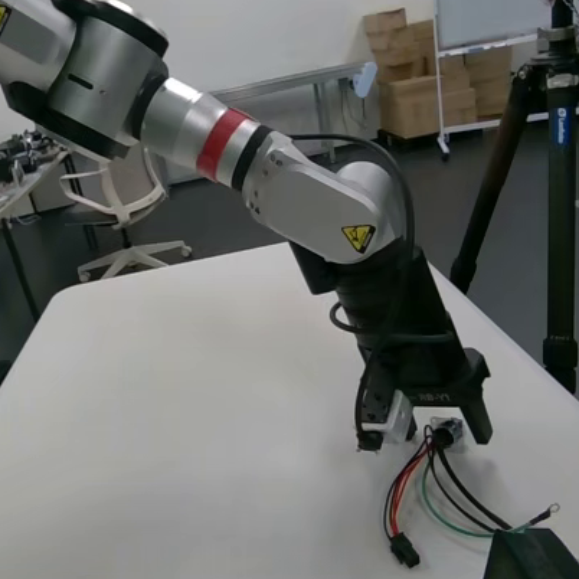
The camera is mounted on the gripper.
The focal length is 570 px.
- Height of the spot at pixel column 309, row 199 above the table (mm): 274
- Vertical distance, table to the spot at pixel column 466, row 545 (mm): 0
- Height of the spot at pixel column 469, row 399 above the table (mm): 74
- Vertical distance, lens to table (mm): 395
